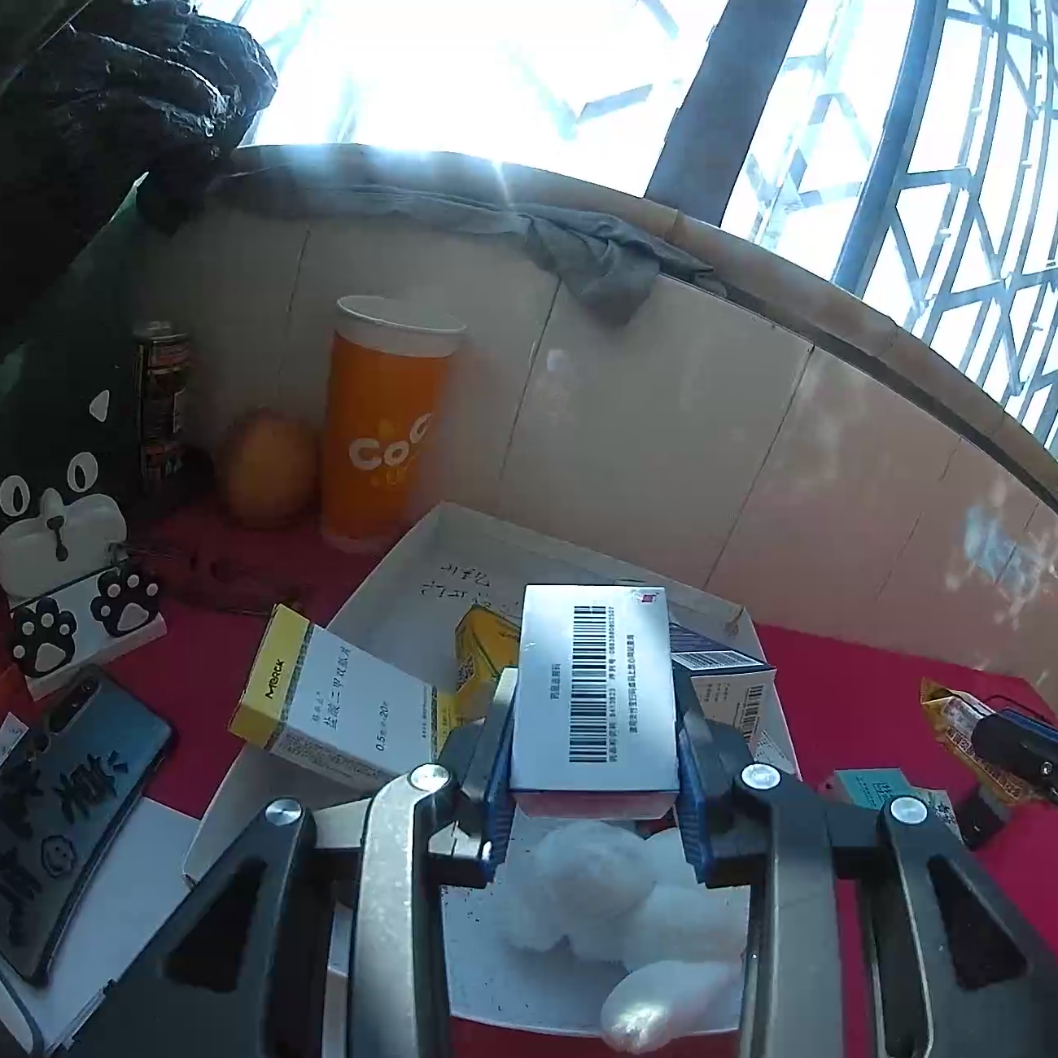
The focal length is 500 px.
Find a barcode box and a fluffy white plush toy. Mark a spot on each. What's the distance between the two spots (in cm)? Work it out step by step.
Barcode box: at (593, 751), depth ≈ 9.2 cm
Fluffy white plush toy: at (625, 898), depth ≈ 13.9 cm
Offset in the image plane ≈ 7.8 cm
Depth offset = 13.9 − 9.2 = 4.7 cm
Total distance = √(offset in the image plane² + depth offset²) = √(7.8² + 4.7²) = 9.1 cm
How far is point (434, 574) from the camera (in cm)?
34.4
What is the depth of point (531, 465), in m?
0.38
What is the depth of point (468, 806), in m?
0.07
